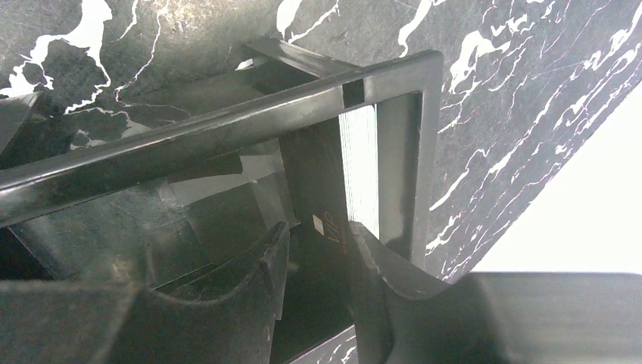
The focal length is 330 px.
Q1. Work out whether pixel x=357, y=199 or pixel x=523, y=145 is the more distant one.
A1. pixel x=523, y=145

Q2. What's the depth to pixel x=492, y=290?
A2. 0.033 m

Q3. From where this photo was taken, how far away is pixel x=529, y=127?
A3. 0.296 m

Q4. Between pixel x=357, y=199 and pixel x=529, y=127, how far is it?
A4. 0.242 m

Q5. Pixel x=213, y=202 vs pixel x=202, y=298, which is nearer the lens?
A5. pixel x=202, y=298

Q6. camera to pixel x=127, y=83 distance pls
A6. 0.130 m

